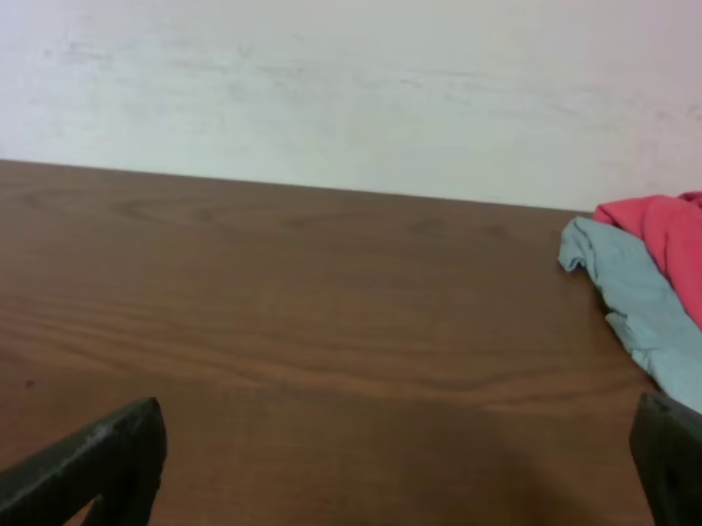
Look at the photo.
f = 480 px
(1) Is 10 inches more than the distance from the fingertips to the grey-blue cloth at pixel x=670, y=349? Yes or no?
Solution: No.
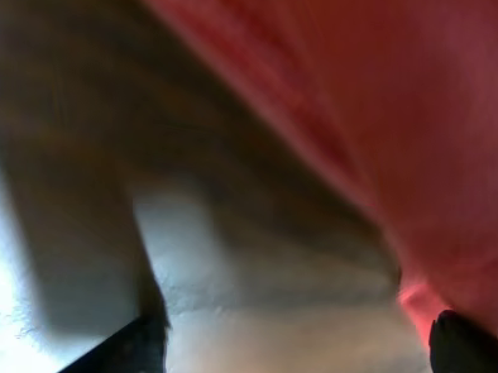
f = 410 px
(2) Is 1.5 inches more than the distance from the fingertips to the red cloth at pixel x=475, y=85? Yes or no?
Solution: No.
